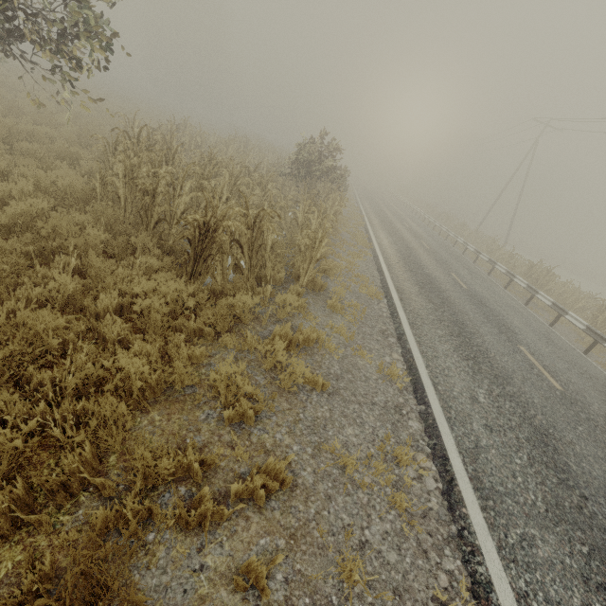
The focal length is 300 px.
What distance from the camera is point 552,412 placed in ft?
19.1

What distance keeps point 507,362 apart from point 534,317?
7.02 m

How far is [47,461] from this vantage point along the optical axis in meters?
2.73

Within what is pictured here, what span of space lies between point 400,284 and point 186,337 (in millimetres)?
7248

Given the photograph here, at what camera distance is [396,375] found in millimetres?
5312

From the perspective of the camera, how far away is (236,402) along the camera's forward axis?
339cm

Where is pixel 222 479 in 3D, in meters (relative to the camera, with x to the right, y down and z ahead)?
(-0.78, 1.71, 2.94)

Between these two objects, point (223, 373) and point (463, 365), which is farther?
point (463, 365)

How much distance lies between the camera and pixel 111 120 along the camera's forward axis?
55.2 ft

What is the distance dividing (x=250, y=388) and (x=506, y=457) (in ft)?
12.5

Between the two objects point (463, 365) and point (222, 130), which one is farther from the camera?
point (222, 130)

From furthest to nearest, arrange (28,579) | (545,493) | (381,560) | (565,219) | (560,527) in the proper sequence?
(565,219) → (545,493) → (560,527) → (381,560) → (28,579)

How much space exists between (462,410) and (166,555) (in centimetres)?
454

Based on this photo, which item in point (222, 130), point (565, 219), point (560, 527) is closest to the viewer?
point (560, 527)

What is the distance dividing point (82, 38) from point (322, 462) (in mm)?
9620

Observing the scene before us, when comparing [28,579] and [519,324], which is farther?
[519,324]

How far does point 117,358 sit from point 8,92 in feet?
62.9

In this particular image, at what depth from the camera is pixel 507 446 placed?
454 centimetres

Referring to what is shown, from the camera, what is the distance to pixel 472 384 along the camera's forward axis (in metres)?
5.76

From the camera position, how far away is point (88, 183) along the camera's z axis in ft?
27.6

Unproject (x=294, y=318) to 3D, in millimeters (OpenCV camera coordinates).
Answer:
(-178, 309, 5996)

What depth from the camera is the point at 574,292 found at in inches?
620
